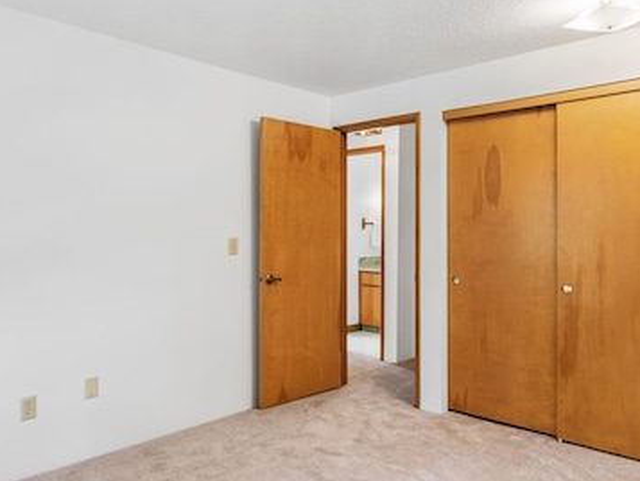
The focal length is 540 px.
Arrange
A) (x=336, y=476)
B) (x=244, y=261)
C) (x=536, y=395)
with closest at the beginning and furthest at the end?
(x=336, y=476) → (x=536, y=395) → (x=244, y=261)

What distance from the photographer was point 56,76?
294 centimetres

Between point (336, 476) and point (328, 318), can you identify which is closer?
point (336, 476)

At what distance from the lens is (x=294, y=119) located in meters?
4.13

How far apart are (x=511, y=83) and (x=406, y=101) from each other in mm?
794

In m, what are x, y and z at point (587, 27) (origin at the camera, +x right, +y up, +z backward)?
(1.28, 1.01, -2.45)

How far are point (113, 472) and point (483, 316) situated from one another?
228cm

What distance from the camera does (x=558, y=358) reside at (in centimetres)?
306

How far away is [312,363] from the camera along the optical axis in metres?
4.06

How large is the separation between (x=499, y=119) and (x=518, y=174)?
1.26ft

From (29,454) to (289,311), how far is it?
172 cm

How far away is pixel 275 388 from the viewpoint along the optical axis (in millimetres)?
3833

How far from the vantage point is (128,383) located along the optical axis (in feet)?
10.6

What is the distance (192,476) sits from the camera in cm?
277

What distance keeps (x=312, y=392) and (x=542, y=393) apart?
1.67 m

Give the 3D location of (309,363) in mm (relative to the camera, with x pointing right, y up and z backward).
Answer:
(-63, -909, -4039)

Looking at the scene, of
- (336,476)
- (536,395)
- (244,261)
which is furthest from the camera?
(244,261)

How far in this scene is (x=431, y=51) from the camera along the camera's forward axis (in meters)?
3.18

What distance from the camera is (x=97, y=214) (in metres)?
3.10

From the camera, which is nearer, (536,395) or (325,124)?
(536,395)

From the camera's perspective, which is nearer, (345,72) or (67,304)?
(67,304)

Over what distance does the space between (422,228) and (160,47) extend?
2.02 meters

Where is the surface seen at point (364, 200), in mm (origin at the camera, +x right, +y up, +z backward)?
(597, 517, -6874)
